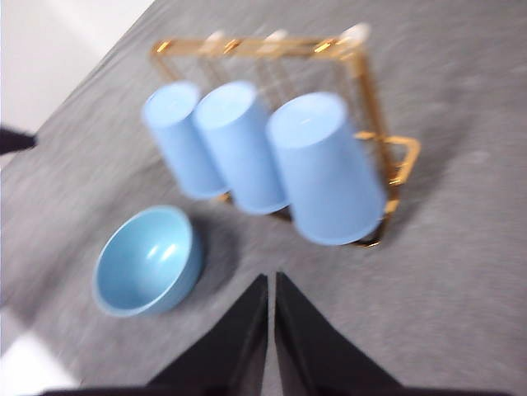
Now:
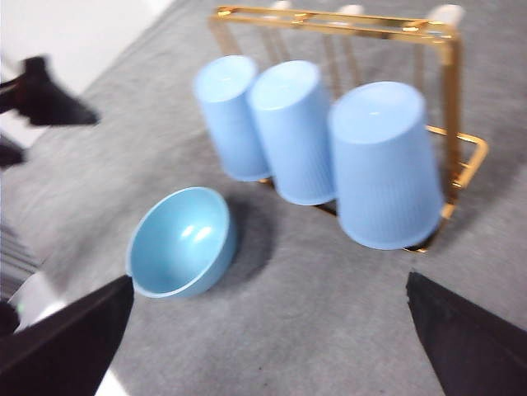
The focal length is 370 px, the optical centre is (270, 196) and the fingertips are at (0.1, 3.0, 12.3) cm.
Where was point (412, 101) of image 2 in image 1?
[335, 107]
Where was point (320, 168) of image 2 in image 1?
[271, 177]
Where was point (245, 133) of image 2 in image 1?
[197, 151]
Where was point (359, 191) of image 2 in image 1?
[306, 191]
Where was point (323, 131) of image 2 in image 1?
[266, 142]
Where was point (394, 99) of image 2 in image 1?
[320, 107]
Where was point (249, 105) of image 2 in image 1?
[196, 125]
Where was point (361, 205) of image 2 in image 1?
[311, 204]
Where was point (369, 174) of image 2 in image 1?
[311, 174]
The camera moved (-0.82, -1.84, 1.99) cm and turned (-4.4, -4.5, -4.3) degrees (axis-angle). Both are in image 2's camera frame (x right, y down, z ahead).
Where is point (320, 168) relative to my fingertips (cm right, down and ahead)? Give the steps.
In image 1: (271, 177)
Lens distortion: small
Without the rotation = (271, 177) rotated by (4.4, 4.5, 4.3) degrees = (303, 149)
Shift in y = 149 − 168 = -19 px
Pixels from centre = 149 − 196 = -47 px
Depth = (focal length × move down − pixels from centre × move ahead) ÷ shift = (370 × (-1.84) − (-47) × 1.99) ÷ (-19) = (-680.8 − (-93.53)) ÷ (-19) = -587.27 ÷ (-19) = 30.9 cm
Right of the camera = (x − centre x) × depth ÷ focal length = (320 − 270) × 30.9 ÷ 370 = 4.2 cm
Down from the camera = (y − centre y) × depth ÷ focal length = (168 − 196) × 30.9 ÷ 370 = -2.3 cm
Offset = (right, down, depth) − fingertips = (4.2, -2.3, 30.9) − (0.1, 3.0, 12.3) = (4.1, -5.3, 18.6) cm
Between the fingers? no
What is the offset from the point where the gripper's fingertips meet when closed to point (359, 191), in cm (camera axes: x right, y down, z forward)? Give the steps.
In image 1: (306, 191)
Lens distortion: small
Without the rotation = (306, 191) rotated by (4.4, 4.5, 4.3) degrees = (337, 166)
Shift in y = 166 − 191 = -25 px
Pixels from centre = 166 − 196 = -30 px
Depth = (focal length × move down − pixels from centre × move ahead) ÷ shift = (370 × (-1.84) − (-30) × 1.99) ÷ (-25) = (-680.8 − (-59.7)) ÷ (-25) = -621.1 ÷ (-25) = 24.8 cm
Right of the camera = (x − centre x) × depth ÷ focal length = (359 − 270) × 24.8 ÷ 370 = 6.0 cm
Down from the camera = (y − centre y) × depth ÷ focal length = (191 − 196) × 24.8 ÷ 370 = -0.3 cm
Offset = (right, down, depth) − fingertips = (6.0, -0.3, 24.8) − (0.1, 3.0, 12.3) = (5.9, -3.3, 12.5) cm
Between the fingers? no
